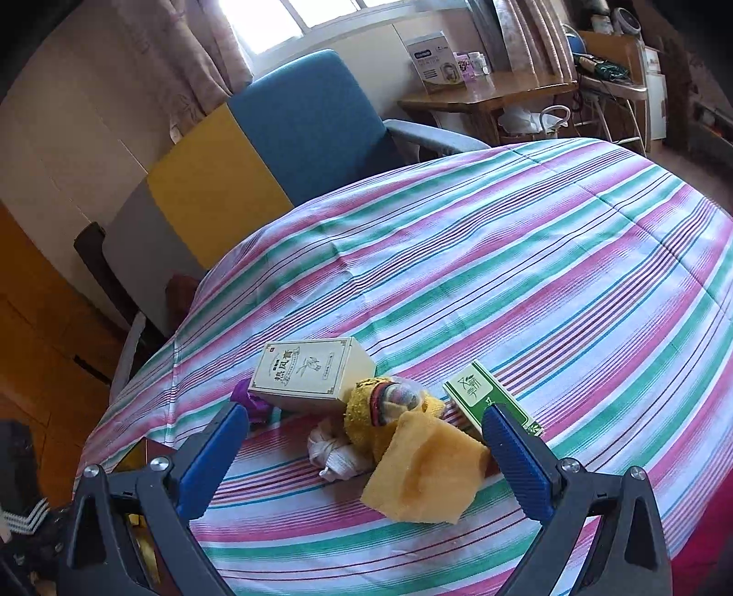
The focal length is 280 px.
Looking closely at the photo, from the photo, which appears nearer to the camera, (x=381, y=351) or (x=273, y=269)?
(x=381, y=351)

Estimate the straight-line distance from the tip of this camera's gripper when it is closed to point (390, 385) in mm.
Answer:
49

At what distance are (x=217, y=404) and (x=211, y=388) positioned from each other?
33 mm

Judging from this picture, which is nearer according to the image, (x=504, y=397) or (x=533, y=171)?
(x=504, y=397)

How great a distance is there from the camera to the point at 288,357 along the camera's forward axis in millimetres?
233

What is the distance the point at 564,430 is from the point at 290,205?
859mm

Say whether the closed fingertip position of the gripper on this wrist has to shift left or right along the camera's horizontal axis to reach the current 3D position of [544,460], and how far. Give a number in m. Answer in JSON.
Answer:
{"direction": "right", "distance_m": 0.055}

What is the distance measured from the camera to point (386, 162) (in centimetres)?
77.0

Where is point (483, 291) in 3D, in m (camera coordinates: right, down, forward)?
(0.110, -0.027, 0.245)

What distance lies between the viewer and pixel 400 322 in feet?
0.874

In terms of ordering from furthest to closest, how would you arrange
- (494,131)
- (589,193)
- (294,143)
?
(294,143), (494,131), (589,193)

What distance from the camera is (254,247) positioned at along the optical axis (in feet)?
1.263

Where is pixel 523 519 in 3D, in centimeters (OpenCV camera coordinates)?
(10.1, 12.6, 12.4)

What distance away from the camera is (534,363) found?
0.186 meters

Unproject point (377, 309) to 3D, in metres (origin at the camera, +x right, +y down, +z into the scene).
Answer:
(0.013, -0.012, 0.288)

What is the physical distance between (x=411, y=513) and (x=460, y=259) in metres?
0.238

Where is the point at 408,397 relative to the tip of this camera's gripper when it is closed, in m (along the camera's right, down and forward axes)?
(0.026, 0.011, 0.040)

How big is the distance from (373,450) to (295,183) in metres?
0.798

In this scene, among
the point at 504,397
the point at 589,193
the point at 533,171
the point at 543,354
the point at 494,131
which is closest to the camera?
the point at 504,397

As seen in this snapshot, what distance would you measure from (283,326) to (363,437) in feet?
0.663

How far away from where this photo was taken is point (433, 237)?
31.6 cm

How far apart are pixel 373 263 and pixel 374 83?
1019 mm

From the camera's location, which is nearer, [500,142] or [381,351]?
[381,351]

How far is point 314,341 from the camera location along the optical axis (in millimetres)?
231

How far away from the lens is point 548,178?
290 mm

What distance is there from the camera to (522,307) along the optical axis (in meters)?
0.217

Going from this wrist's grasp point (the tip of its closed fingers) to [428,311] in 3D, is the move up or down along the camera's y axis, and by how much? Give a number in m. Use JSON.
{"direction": "up", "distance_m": 0.045}
